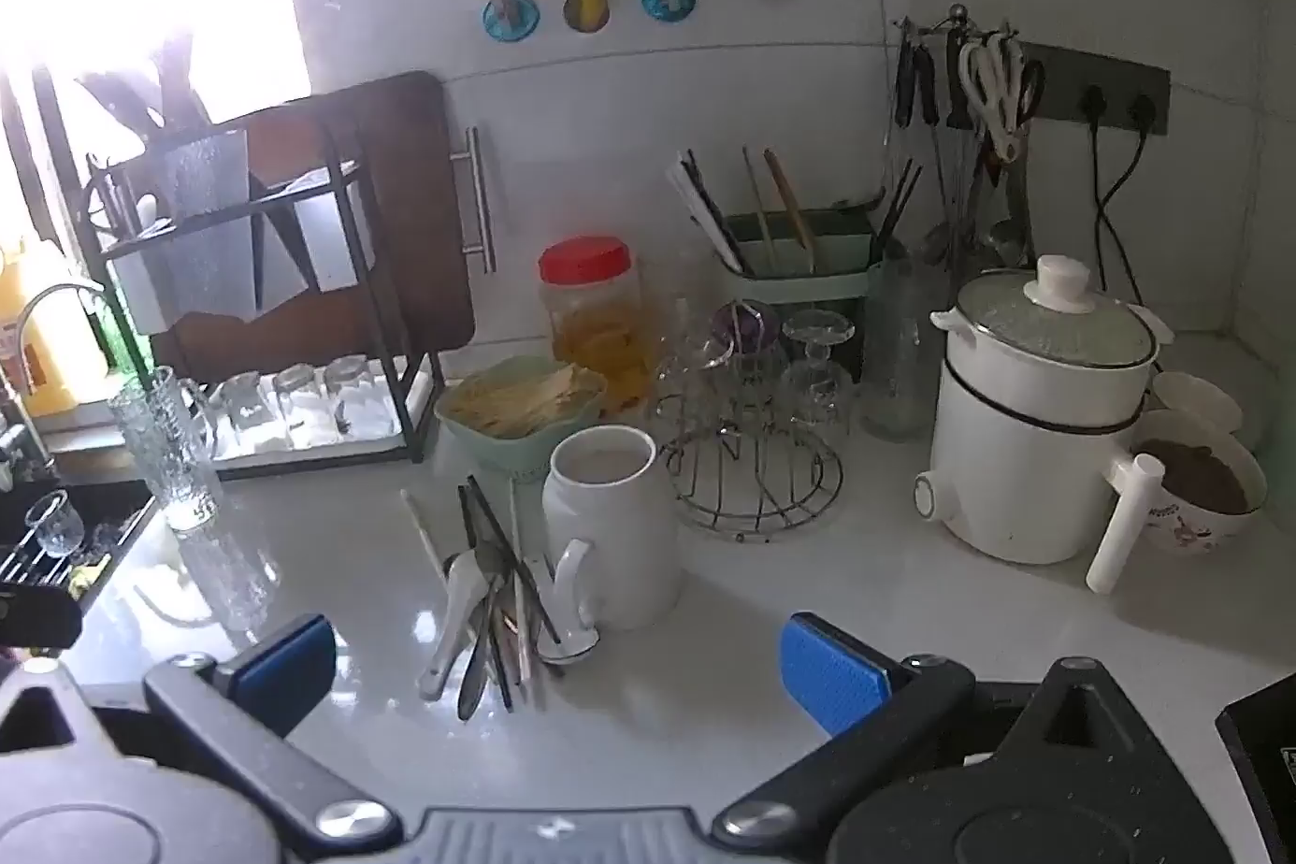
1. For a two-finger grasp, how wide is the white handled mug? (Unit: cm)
8.3
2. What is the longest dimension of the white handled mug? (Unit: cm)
14.2
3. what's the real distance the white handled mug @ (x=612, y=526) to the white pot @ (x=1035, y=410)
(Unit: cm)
29.6
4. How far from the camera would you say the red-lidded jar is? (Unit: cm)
68.2
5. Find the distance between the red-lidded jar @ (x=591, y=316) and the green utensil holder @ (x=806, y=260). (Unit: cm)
22.4
